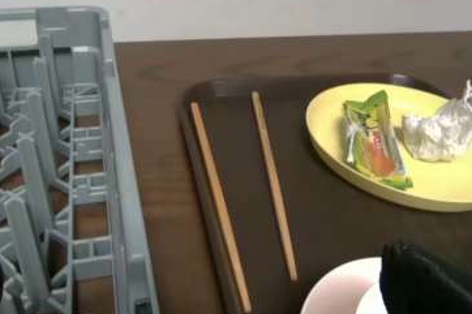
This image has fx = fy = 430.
The forward distance from the fingertips along the gripper's pointing direction to the plate at (459,185) is 8.6 inches.
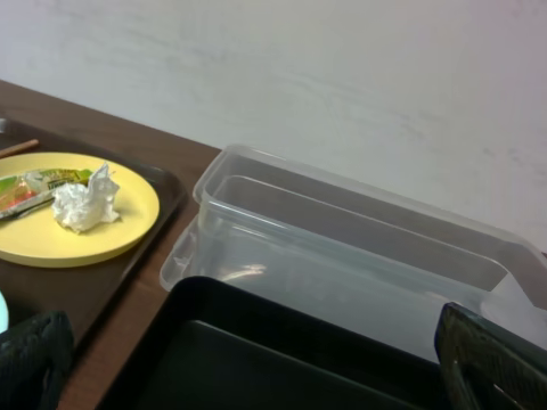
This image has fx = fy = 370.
The forward distance from the fingertips along the gripper's pointing direction to the plate at (27,240) is 8.2 inches.
